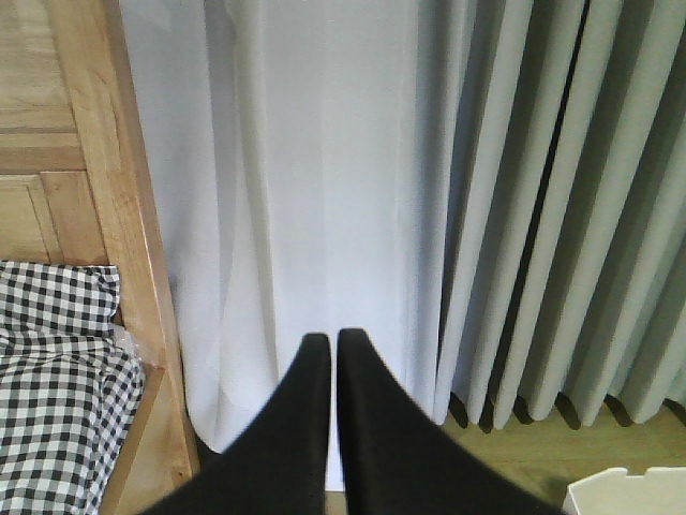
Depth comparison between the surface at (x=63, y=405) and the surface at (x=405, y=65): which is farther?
The surface at (x=405, y=65).
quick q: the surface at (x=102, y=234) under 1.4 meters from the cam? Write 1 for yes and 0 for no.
1
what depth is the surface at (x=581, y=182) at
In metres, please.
Approximately 1.012 meters.
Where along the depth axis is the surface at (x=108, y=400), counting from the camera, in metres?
Approximately 0.693 meters.
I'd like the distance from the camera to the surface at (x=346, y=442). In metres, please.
Approximately 0.100 meters.
